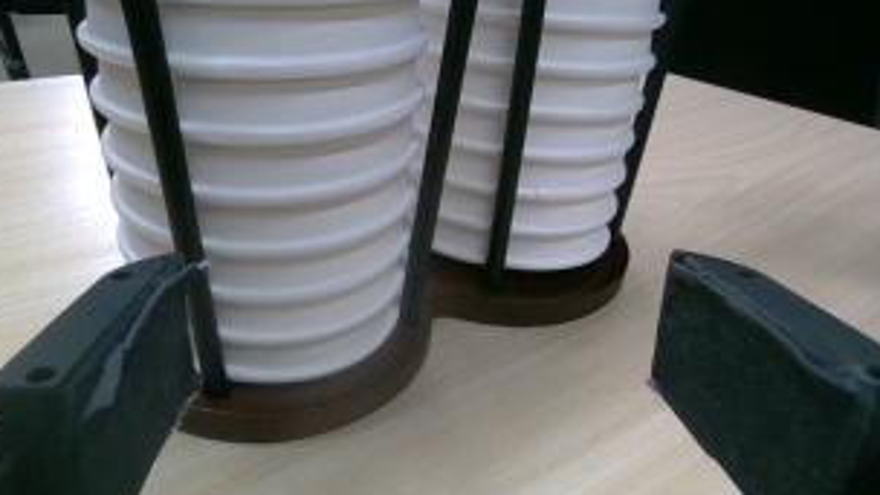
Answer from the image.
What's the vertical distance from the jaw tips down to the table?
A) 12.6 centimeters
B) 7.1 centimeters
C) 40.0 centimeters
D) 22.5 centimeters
B

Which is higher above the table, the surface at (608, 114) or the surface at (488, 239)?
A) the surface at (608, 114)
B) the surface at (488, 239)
A

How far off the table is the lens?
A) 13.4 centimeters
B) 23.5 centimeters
A

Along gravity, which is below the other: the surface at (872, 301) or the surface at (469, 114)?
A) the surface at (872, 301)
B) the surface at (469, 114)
A

